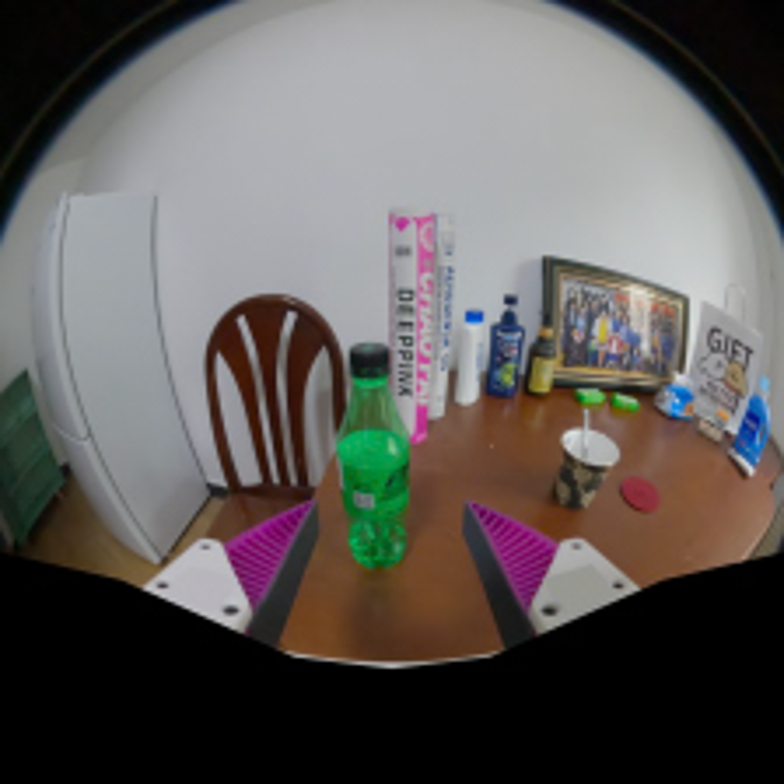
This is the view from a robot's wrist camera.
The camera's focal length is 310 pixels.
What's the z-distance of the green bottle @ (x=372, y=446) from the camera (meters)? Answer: Approximately 0.240 m
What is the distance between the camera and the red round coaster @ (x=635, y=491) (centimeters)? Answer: Approximately 37.1 cm
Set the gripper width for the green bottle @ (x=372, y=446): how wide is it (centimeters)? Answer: Approximately 5.7 cm
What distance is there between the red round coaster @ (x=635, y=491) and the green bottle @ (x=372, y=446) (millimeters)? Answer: Approximately 466 mm
